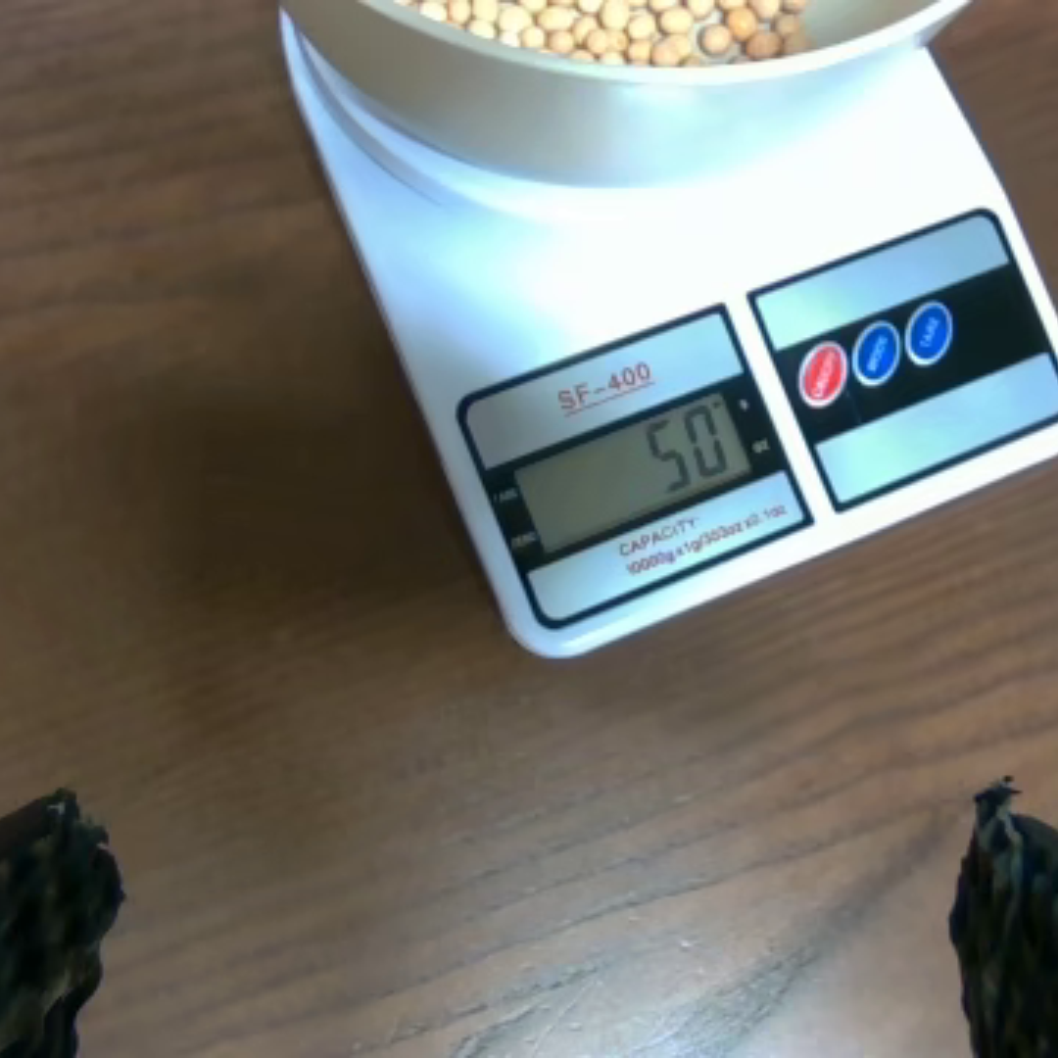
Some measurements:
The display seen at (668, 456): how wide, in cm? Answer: Somewhere near 2.0 cm.
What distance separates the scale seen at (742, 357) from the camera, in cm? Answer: Roughly 22.1 cm from the viewpoint.
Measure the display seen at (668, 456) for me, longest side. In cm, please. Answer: 5.1 cm end to end.
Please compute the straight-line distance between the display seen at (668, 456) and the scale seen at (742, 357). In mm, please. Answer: My estimate is 30 mm.
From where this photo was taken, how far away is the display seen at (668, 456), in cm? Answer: Somewhere near 21.7 cm.
